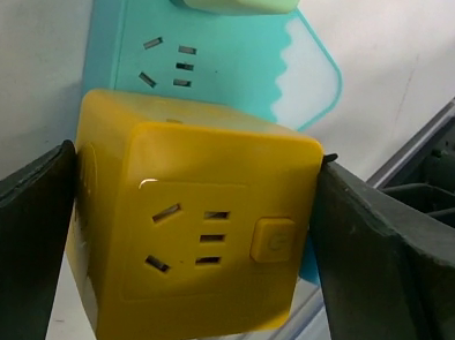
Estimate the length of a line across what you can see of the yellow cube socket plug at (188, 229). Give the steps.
Physical span ≈ 6.9 cm
Endpoints: (73, 215), (302, 243)
Apparent span = √((302 − 73)² + (243 − 215)²) = 231 px
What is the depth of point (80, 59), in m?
0.179
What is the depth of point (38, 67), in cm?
16.8
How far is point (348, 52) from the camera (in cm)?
33.1
